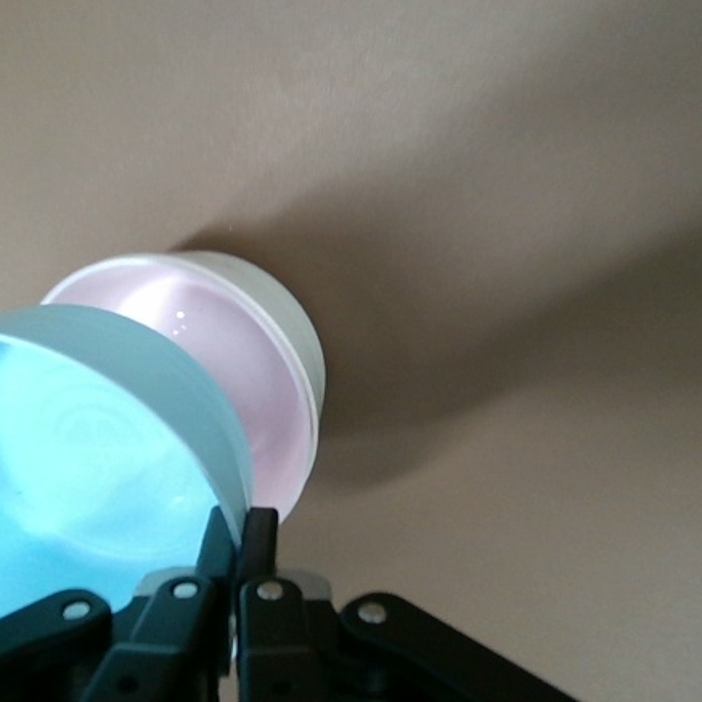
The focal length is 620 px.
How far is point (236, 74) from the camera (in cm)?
23.3
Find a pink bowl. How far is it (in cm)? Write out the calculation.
Position in the image: (246, 373)
Endpoints: (122, 255), (317, 441)
Size in pixels = √((317 - 122)² + (441 - 255)²) = 269 px
Physical size ≈ 10.1 cm
Distance = focal length · physical size / size in pixels = 620 · 10.1 / 269 = 23.3 cm
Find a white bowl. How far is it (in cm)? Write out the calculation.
Position in the image: (293, 333)
Endpoints: (121, 255), (317, 439)
Size in pixels = √((317 - 121)² + (439 - 255)²) = 269 px
Physical size ≈ 10.1 cm
Distance = focal length · physical size / size in pixels = 620 · 10.1 / 269 = 23.3 cm
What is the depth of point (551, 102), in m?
0.199
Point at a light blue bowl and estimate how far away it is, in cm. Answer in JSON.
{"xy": [12, 463], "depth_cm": 19.6}
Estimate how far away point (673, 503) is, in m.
0.230
